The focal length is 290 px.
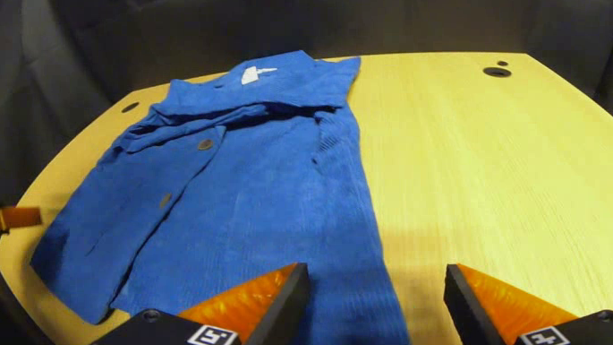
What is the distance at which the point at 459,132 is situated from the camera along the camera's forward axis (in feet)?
0.937

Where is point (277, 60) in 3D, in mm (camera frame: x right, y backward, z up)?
(-75, -600, 280)

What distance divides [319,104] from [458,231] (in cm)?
23.9

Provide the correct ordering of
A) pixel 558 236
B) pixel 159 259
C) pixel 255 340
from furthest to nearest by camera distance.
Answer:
pixel 159 259, pixel 558 236, pixel 255 340

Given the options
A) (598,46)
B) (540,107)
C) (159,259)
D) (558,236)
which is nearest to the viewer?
(558,236)

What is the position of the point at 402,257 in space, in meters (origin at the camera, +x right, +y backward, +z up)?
(0.064, -0.186, -0.069)

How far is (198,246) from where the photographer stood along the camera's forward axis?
0.226m

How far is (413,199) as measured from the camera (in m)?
0.227

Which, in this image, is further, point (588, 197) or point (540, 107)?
point (540, 107)

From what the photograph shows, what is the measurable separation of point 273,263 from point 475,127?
10.68 inches

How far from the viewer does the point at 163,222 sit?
25.8cm

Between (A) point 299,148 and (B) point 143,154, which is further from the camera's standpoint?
(B) point 143,154

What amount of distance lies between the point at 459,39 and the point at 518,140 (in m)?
0.391

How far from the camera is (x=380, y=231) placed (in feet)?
0.689

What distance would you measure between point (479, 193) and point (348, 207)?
0.114 meters

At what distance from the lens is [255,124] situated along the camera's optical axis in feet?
1.243

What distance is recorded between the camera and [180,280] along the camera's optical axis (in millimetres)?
200

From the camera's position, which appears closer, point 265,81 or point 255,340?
point 255,340

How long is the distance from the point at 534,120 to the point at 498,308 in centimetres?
31.0

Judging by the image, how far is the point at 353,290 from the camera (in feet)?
0.535

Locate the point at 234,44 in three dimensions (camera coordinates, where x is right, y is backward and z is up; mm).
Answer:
(-190, -612, 336)

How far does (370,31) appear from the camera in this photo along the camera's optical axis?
531 millimetres

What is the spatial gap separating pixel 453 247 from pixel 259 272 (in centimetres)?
14.0
